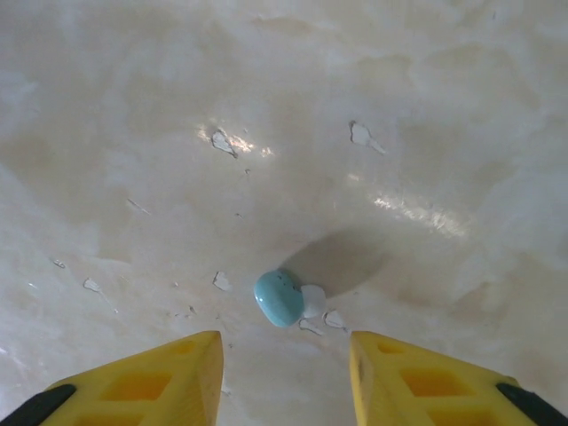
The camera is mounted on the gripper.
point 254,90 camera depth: 12.7 centimetres
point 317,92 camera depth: 12.6 centimetres
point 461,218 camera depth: 13.0 centimetres
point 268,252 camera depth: 13.7 centimetres
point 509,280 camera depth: 13.3 centimetres
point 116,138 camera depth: 13.3 centimetres
